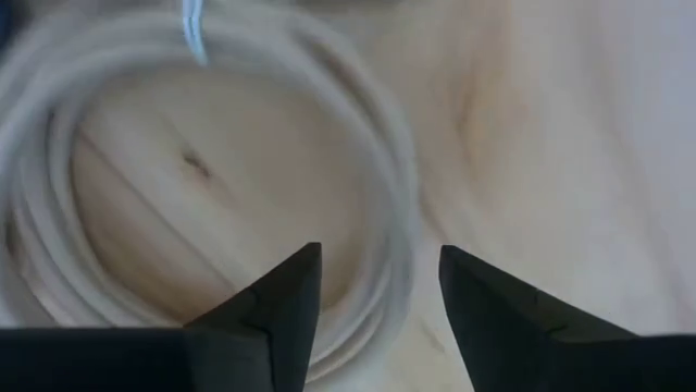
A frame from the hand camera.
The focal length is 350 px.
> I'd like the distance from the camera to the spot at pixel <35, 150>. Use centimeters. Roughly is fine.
12cm
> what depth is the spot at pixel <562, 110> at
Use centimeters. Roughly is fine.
12cm
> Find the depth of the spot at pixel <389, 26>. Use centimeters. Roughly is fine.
11cm
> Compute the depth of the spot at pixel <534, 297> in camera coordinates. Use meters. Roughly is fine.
0.07m
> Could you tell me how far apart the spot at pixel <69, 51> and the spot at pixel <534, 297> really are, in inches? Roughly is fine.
6in
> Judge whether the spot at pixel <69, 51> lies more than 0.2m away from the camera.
no
